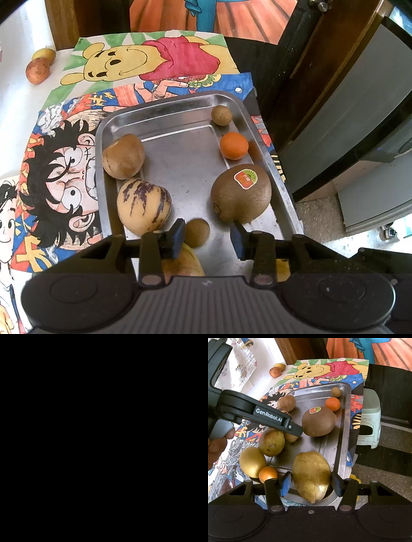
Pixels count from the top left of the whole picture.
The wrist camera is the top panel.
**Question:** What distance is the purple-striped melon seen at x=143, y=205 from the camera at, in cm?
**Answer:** 15.3 cm

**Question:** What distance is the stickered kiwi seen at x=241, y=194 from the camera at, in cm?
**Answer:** 16.7 cm

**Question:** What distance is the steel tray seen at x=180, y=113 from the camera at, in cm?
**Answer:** 25.2 cm

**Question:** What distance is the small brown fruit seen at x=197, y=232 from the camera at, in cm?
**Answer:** 17.4 cm

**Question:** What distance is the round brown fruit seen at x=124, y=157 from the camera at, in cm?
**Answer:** 17.7 cm

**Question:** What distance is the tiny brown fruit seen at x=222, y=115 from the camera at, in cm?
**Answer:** 23.4 cm

